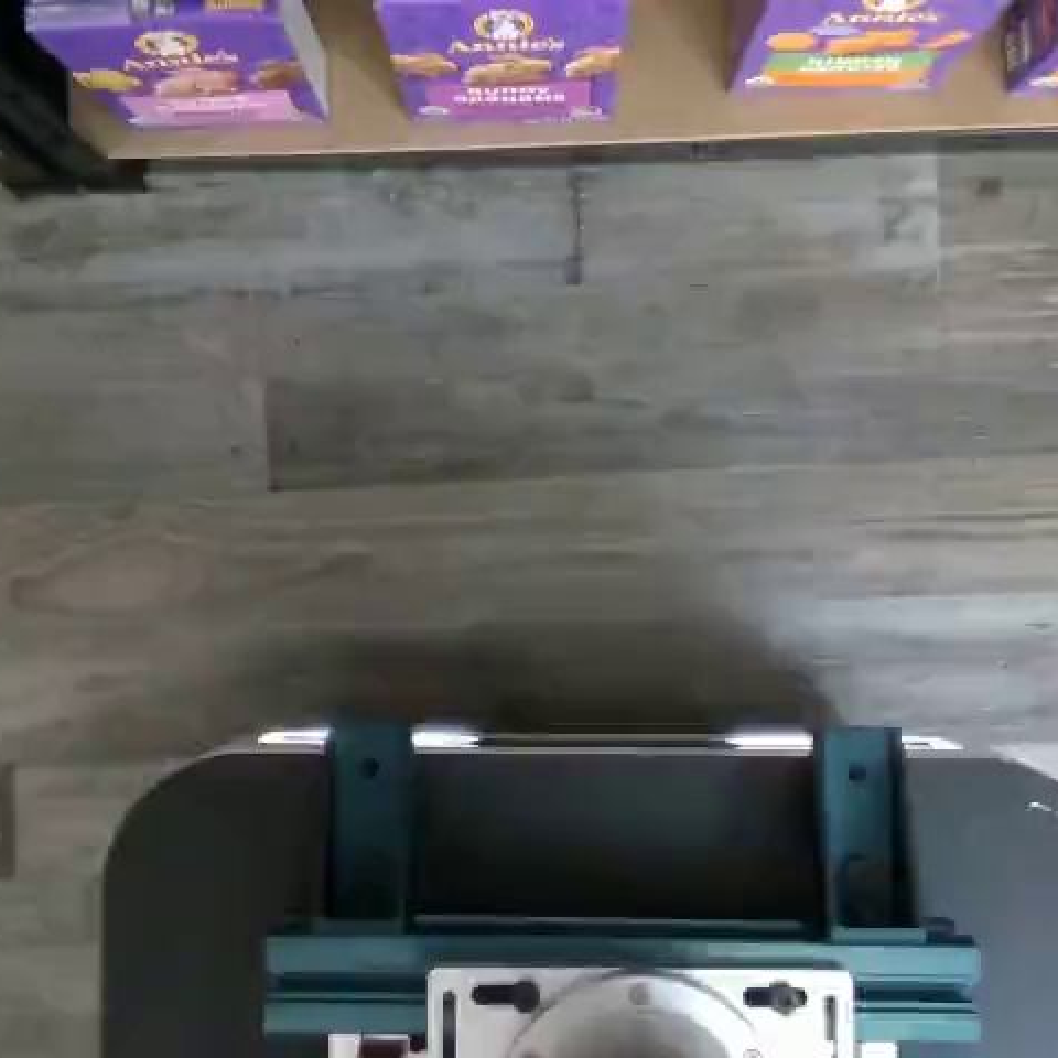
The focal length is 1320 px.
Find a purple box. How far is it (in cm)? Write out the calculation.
Position in the image: (175, 65)
Endpoints: (62, 63), (325, 63)
Apparent size = 325 - 62 = 263 px
Real size ~ 16.3 cm
Depth = focal length * real size / apparent size = 1320 * 16.3 / 263 = 81.8 cm
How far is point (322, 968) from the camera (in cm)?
60.0
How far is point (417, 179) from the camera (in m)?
0.993
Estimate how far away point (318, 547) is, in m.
0.991
